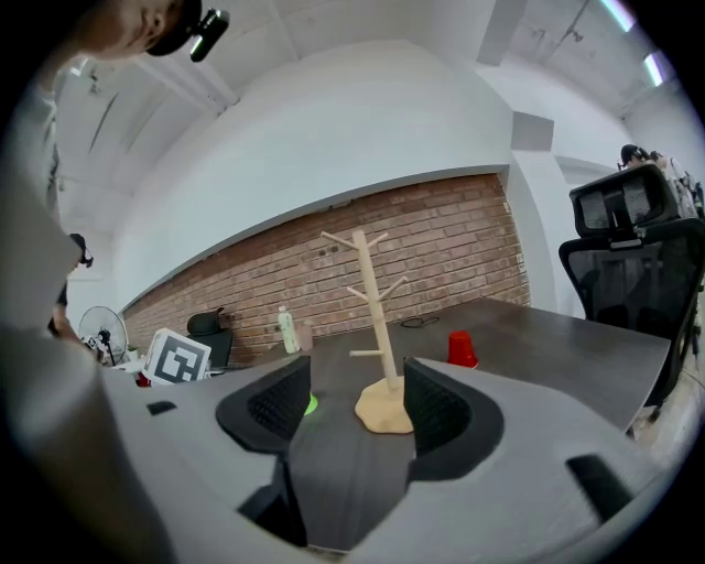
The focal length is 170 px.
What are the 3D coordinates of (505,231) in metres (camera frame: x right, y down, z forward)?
(0.865, -0.254, 0.739)

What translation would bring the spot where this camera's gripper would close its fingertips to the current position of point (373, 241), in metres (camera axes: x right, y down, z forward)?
(0.045, -0.118, 0.201)

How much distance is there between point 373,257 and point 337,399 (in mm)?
660

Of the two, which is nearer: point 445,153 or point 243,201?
point 445,153

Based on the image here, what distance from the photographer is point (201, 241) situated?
872 mm

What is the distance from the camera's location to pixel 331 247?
0.883 metres

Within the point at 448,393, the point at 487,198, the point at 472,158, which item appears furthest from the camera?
the point at 487,198

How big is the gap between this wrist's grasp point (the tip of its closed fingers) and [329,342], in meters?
0.719

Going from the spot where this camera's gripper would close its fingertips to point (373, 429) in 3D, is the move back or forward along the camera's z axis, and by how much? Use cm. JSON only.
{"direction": "forward", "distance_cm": 11.3}

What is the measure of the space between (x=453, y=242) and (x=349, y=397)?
2.739ft

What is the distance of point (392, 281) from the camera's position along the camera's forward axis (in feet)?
2.737

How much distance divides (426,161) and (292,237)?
0.821 meters

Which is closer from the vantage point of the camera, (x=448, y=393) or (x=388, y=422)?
(x=448, y=393)

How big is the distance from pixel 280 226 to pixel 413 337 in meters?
0.920

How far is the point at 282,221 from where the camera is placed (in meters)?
0.869

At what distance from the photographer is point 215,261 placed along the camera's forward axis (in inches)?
39.86

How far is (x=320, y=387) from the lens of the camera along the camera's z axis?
1.301 ft

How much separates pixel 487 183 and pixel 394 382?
114.1 cm

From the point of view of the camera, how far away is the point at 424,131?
66.8 centimetres

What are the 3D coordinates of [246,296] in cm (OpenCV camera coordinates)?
(-69.9, 13.4, 96.6)

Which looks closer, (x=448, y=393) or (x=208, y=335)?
(x=448, y=393)

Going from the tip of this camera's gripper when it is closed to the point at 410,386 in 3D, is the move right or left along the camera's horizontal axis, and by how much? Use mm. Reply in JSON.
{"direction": "right", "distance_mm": 44}

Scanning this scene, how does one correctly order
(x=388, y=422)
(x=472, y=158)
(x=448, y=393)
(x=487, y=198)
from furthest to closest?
(x=487, y=198) → (x=472, y=158) → (x=388, y=422) → (x=448, y=393)

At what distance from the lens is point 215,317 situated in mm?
830

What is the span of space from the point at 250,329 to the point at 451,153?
1549 millimetres

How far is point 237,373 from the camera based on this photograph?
7.4 centimetres

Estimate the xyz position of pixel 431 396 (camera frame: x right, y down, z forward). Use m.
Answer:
(0.042, 0.065, 0.073)
